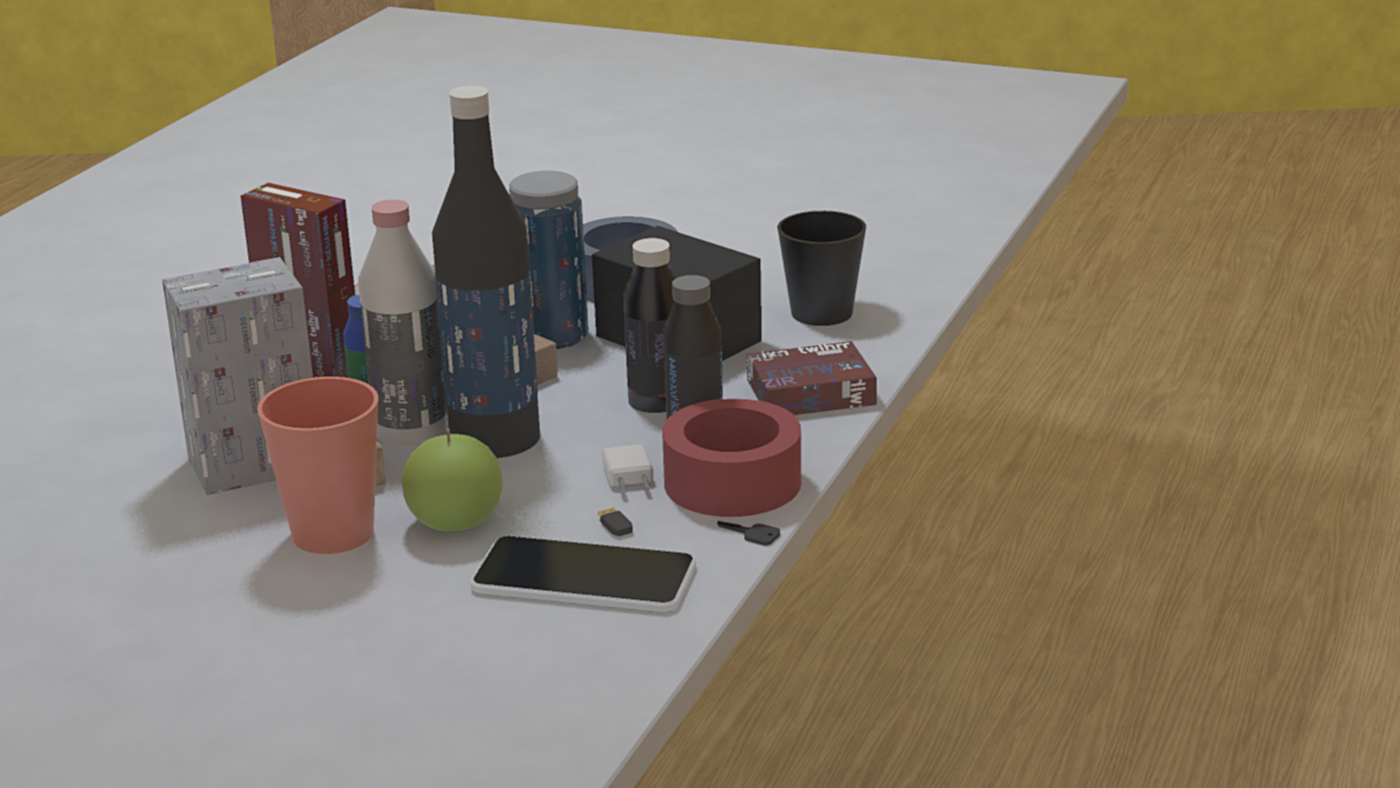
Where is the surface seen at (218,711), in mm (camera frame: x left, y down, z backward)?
(324, 214, -1455)

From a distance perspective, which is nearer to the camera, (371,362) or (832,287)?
(371,362)

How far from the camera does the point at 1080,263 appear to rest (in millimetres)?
3909

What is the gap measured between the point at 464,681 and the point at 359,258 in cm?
77.9

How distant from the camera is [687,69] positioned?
268.3cm

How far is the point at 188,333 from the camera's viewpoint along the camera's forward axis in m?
1.665

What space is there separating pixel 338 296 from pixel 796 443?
0.447m

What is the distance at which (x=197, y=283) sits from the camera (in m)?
1.700

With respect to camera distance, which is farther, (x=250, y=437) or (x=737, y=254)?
(x=737, y=254)

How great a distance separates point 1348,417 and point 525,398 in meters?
1.949

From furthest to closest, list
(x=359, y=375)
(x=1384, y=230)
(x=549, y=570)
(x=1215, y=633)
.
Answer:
(x=1384, y=230)
(x=1215, y=633)
(x=359, y=375)
(x=549, y=570)

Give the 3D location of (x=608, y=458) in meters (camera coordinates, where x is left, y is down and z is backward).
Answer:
(0.073, 0.052, -1.731)

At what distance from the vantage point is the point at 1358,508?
308.7cm

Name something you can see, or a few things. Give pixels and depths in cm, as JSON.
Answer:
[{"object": "key", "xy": [754, 532], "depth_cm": 164.4}]

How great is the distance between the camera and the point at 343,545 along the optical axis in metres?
1.638

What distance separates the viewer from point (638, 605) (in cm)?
155.2

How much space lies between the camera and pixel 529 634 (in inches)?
60.27

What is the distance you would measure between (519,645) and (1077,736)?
1259mm
